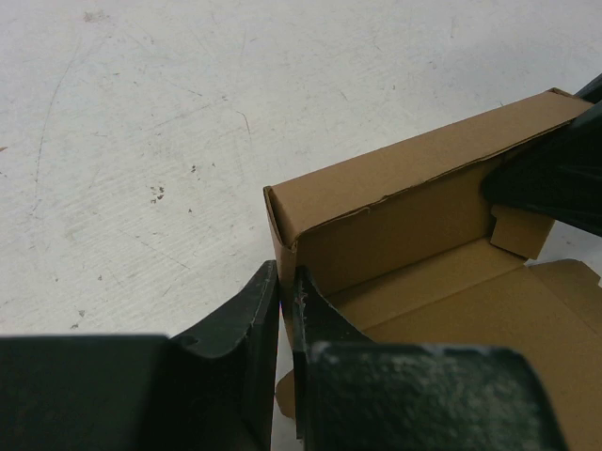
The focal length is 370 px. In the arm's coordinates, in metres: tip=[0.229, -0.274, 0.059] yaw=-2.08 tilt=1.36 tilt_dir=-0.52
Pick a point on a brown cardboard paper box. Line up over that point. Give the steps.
Brown cardboard paper box: pixel (398, 235)
Spot straight below the gripper: (286, 272)
Error right in the picture ~ 0.051 m
Error up in the picture ~ 0.024 m
Picture right, in the arm's axes = (cos(yaw), sin(yaw)) = (cos(-2.08), sin(-2.08)) = (-0.487, -0.873)
Picture up, in the arm's axes = (-sin(yaw), cos(yaw)) = (0.873, -0.487)
Move = error right * picture right + error up * picture up = 0.051 * (-0.487, -0.873) + 0.024 * (0.873, -0.487) = (-0.004, -0.056) m
New position = tip + move = (0.229, -0.274) + (-0.004, -0.056) = (0.225, -0.330) m
Distance to move = sqrt((-0.004)**2 + (-0.056)**2) = 0.056 m
Lined up before the move (within 0.02 m)? 0.056 >= 0.02, so no
